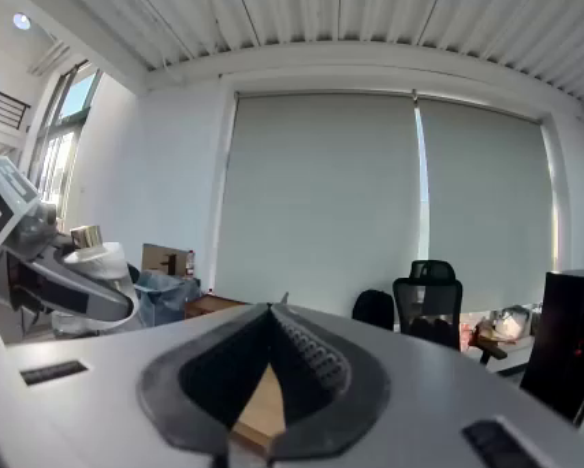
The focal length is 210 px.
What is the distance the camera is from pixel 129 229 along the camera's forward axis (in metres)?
1.785

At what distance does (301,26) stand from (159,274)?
2.539m

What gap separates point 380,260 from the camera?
1.726 meters

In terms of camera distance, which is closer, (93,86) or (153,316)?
(153,316)

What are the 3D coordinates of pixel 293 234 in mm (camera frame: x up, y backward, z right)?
(-7, -1788, 13)

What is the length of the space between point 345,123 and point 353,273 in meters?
1.344

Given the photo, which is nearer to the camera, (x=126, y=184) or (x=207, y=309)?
(x=207, y=309)

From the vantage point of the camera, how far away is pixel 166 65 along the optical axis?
1.629 m

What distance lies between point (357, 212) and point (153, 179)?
1975 millimetres

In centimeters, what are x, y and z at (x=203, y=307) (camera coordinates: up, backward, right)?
(-54.1, -139.0, -62.5)

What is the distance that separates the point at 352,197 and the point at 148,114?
2411 mm

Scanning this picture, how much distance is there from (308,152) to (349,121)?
507 millimetres

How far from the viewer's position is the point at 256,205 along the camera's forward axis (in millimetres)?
1821

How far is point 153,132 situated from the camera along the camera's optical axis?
5.830 ft

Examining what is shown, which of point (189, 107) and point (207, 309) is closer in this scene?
point (207, 309)

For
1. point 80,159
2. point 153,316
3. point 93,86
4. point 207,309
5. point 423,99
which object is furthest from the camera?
point 93,86

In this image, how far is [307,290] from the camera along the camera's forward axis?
1.779 m

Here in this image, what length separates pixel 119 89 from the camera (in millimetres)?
1898

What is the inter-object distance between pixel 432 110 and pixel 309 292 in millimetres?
2103

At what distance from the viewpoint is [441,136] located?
5.365 feet

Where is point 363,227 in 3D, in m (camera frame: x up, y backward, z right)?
(0.044, -1.739, 0.605)

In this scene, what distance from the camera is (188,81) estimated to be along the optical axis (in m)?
1.740

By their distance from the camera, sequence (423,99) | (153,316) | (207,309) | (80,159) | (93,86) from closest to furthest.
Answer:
1. (153,316)
2. (207,309)
3. (423,99)
4. (80,159)
5. (93,86)
